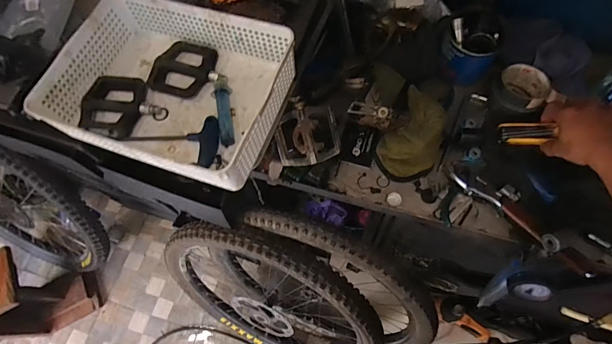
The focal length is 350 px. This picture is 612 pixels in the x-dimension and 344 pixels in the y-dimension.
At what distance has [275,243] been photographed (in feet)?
2.612

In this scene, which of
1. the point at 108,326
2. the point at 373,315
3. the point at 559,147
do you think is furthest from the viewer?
the point at 108,326

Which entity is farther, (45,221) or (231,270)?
(45,221)

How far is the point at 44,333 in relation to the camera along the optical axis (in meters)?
1.297

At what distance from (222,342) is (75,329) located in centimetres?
56.2

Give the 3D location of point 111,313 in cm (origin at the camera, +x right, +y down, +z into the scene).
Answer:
(-72.8, 53.2, 133.0)

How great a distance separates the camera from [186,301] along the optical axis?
1347mm

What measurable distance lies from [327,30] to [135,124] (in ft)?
1.275

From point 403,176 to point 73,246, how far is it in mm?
1290

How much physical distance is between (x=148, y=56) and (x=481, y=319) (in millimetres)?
1177

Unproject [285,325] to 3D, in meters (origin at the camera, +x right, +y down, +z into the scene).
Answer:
(-0.056, 0.430, 0.978)

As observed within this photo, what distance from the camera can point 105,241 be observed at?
1182mm

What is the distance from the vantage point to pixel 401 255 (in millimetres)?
836

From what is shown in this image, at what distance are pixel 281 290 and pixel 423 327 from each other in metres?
0.530

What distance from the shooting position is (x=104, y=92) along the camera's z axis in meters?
0.595

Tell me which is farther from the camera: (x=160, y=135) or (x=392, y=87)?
(x=392, y=87)

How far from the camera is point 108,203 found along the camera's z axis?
58.72 inches

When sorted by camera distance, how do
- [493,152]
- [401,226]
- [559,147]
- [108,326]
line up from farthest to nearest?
[108,326] > [401,226] > [493,152] > [559,147]

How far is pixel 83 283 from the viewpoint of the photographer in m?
1.346

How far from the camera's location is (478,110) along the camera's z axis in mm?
646

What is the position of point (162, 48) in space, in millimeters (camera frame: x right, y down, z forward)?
(-252, -217, 635)

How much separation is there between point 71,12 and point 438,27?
0.734 m
